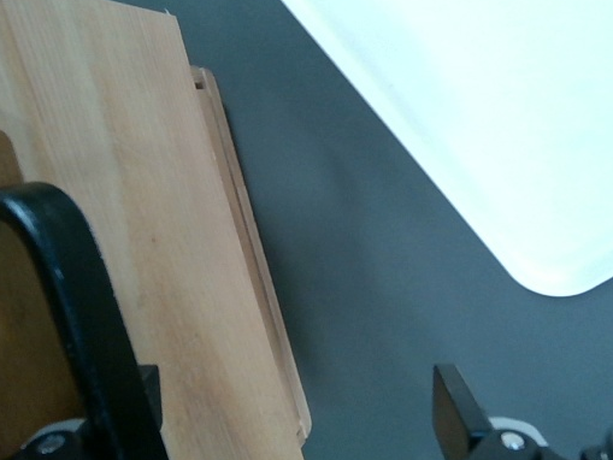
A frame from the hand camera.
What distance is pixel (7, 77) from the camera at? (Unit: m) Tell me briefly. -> It's 0.136 m away.
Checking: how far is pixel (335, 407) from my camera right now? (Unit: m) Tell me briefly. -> Roughly 0.423 m.
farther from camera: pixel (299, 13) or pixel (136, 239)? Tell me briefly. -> The farther one is pixel (299, 13).
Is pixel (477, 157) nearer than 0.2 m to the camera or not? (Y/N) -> N
